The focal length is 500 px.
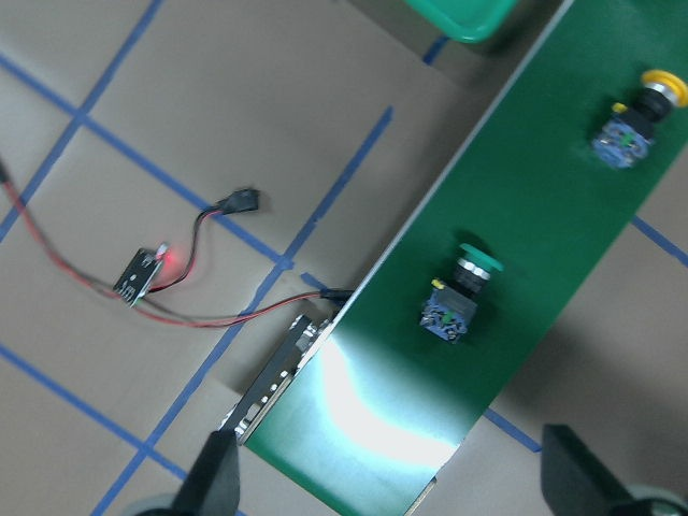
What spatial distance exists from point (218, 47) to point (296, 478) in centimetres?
40.1

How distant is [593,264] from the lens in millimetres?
413

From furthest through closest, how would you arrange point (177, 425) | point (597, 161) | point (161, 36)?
point (177, 425) → point (161, 36) → point (597, 161)

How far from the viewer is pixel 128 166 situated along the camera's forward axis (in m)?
0.48

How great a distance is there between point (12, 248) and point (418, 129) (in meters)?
0.41

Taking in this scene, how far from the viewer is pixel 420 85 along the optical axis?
0.48 meters

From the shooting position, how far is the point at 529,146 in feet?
1.33

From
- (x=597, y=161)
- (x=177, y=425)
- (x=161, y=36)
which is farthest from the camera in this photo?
(x=177, y=425)

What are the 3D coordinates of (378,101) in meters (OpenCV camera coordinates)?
(0.031, -0.152, 0.480)

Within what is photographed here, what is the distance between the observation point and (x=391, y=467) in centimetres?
42.7

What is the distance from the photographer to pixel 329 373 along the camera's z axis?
1.385ft

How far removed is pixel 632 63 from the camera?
399mm

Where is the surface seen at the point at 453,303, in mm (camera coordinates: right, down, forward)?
(85, 35, 399)

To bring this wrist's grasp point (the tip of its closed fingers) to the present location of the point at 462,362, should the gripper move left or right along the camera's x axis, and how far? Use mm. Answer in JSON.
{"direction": "right", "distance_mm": 85}

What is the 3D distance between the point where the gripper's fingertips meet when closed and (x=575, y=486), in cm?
5.8

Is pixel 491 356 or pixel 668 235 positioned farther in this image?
pixel 668 235

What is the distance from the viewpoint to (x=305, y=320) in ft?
1.50

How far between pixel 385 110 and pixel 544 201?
173 millimetres

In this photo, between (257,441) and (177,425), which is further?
(177,425)

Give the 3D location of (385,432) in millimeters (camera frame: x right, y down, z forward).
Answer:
(33, 147, 425)

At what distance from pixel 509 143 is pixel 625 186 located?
0.333 feet

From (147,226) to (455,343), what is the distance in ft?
1.02

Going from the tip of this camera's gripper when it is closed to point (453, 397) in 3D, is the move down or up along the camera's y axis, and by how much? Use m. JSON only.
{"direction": "down", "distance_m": 0.059}

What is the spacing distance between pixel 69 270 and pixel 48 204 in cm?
6.6

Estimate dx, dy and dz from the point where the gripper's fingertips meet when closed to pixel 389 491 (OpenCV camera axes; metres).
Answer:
(0.024, 0.142, 0.268)

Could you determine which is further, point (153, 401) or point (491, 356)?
point (153, 401)

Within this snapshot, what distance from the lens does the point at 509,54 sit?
477mm
